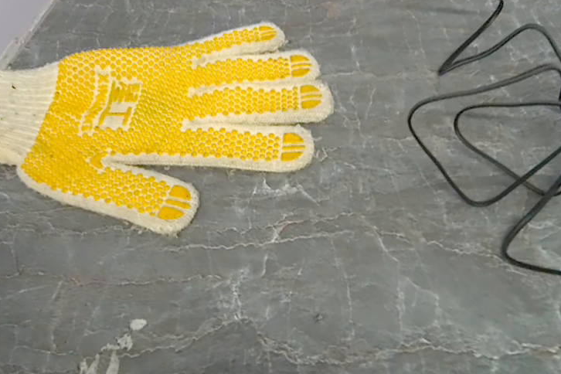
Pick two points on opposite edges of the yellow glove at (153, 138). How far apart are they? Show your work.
Actual size ≈ 19.7 cm
Edges: (4, 163), (331, 110)
Apparent size = √((331 - 4)² + (163 - 110)²) = 331 px
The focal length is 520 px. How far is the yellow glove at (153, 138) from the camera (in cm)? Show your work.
Distance = focal length × actual size / apparent size = 520 × 19.7 / 331 = 30.9 cm
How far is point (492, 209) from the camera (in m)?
0.271
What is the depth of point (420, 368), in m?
0.227
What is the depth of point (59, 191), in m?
0.293
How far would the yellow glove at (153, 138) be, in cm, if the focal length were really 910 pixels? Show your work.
Distance = focal length × actual size / apparent size = 910 × 19.7 / 331 = 54.2 cm
